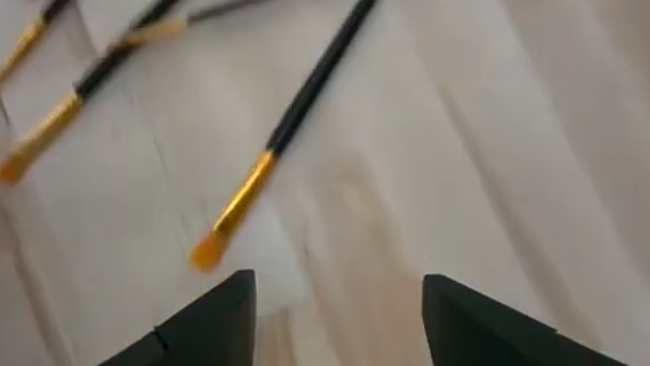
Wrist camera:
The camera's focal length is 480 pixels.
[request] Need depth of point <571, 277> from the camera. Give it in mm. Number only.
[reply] 208
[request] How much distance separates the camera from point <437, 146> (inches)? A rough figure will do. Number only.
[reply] 8
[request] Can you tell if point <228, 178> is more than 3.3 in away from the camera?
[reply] Yes.
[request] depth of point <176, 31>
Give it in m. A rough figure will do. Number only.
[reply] 0.21
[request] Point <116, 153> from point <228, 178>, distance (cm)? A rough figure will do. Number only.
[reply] 5
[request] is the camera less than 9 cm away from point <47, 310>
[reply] No.
